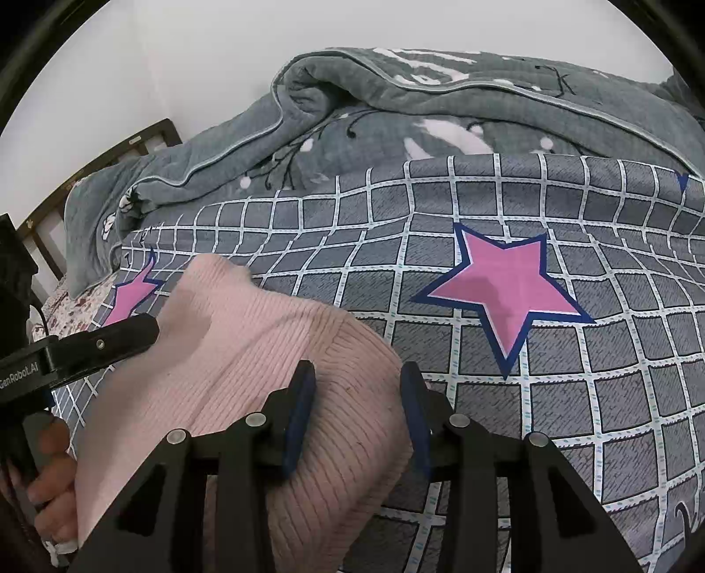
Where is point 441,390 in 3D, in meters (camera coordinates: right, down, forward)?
(0.044, 0.048, 0.134)

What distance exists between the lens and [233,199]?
32.7 centimetres

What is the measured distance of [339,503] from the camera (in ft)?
0.256

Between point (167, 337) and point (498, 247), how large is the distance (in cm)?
25.1

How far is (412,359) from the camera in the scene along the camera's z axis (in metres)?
0.153

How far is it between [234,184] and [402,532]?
16.27 inches

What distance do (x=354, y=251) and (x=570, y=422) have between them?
200 millimetres

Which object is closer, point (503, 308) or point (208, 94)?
point (503, 308)

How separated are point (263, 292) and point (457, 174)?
0.622ft

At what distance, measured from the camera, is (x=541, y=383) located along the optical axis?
117 millimetres

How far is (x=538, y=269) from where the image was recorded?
6.51 inches

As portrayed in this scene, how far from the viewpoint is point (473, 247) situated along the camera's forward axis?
0.635ft

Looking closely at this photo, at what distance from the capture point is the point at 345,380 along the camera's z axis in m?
0.116

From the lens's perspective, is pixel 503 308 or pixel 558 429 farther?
pixel 503 308

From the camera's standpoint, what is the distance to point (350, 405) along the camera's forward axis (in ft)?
0.349

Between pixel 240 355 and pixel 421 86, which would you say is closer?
pixel 240 355

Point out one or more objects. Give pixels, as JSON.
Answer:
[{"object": "dark wooden headboard", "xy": [60, 194]}]

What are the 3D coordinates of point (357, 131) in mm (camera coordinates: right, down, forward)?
(-1, -182, 253)
